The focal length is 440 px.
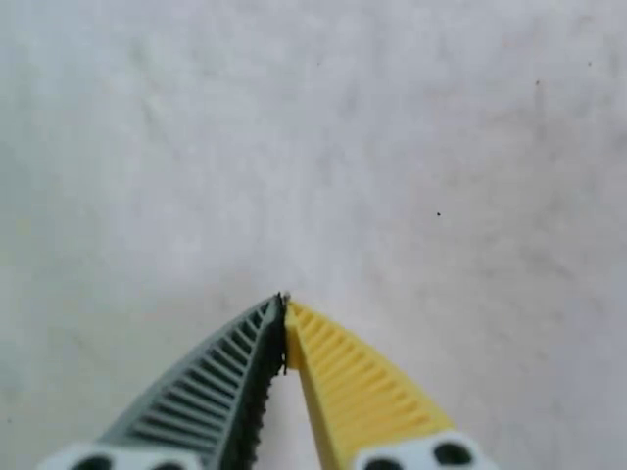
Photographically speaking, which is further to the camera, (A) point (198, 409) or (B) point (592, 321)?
(B) point (592, 321)

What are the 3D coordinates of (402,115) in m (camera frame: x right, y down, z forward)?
(0.032, -0.044, 0.161)

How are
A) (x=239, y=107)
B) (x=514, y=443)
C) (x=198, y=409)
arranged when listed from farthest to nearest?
(x=239, y=107)
(x=514, y=443)
(x=198, y=409)

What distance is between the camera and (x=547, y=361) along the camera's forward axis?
0.140 metres

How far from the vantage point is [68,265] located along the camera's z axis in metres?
0.159

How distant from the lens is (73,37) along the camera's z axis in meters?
0.180

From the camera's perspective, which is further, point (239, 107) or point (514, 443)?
point (239, 107)

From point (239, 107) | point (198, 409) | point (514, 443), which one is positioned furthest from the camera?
point (239, 107)

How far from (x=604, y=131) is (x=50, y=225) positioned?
201 mm

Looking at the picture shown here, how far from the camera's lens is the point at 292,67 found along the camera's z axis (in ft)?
0.554

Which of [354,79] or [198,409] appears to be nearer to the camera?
[198,409]

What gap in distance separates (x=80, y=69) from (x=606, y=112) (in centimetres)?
19.8

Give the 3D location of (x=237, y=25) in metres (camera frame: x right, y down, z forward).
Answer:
(-0.031, -0.083, 0.175)

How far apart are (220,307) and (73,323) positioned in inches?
2.05

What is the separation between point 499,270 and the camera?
0.482ft

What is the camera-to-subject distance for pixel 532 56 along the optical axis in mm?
161

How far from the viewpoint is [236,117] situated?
166 millimetres

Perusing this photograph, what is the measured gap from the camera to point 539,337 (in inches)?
5.58

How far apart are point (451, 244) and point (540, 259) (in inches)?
1.14

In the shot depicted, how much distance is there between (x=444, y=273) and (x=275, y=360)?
6.6 centimetres

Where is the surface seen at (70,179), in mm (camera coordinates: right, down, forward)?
(-92, -21, 167)

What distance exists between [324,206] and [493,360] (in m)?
0.075

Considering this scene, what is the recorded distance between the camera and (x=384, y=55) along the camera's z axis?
167 millimetres
